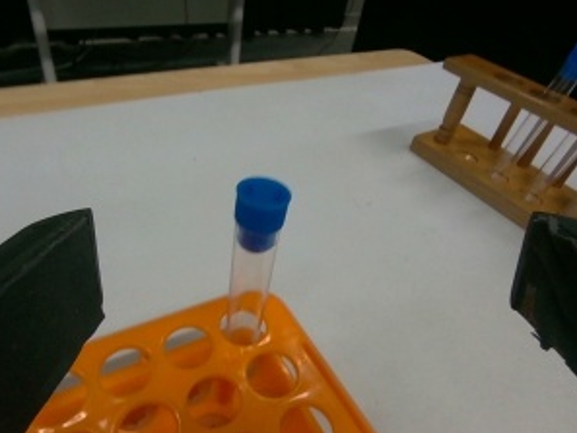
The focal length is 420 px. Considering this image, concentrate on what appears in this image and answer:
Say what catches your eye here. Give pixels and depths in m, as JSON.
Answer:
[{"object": "blue cap", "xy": [263, 206], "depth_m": 0.121}]

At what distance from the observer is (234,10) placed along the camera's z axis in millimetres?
1686

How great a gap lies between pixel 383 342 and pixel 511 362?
0.228 feet

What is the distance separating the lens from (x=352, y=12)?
2599mm

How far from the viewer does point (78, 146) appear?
31.4 cm

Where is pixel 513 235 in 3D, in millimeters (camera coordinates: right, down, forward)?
(165, 14, 317)

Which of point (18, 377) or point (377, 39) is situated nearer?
point (18, 377)

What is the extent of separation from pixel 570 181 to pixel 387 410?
303 millimetres

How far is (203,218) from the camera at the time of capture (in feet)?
0.907

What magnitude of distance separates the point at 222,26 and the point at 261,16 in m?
0.242

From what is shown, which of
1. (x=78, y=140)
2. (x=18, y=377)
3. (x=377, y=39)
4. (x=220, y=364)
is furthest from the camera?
(x=377, y=39)

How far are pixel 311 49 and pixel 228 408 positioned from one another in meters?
2.459

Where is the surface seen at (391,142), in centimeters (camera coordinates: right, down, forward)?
(9.5, -6.8, 39.5)

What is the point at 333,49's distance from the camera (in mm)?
2429

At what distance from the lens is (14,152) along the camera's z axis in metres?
0.296

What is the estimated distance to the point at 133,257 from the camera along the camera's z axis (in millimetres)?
242

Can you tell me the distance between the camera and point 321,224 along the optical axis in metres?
0.292

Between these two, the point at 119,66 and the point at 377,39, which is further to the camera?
the point at 119,66
